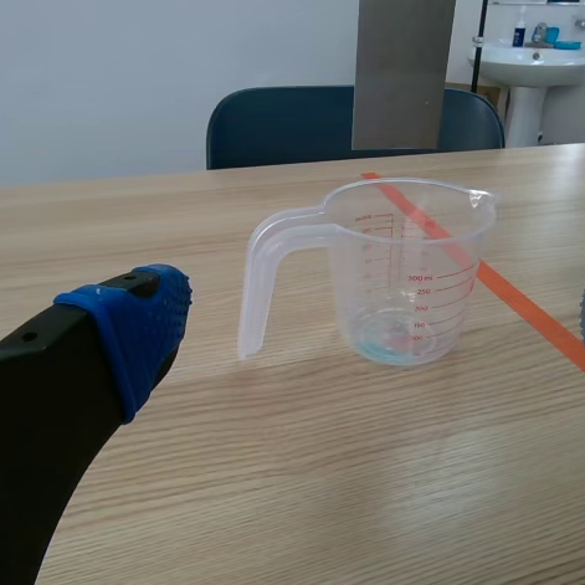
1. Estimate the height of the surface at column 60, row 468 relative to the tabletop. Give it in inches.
4.7
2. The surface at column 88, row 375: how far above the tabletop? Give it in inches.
5.0
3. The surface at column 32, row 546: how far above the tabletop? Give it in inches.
4.5
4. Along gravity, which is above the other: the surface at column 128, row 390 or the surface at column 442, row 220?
surface at column 128, row 390
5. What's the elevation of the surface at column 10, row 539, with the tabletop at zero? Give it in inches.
4.7
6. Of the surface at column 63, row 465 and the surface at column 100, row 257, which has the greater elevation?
surface at column 63, row 465
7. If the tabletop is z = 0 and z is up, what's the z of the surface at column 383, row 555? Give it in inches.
0.0
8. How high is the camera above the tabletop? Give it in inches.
7.1
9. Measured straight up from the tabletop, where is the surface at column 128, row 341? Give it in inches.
5.0
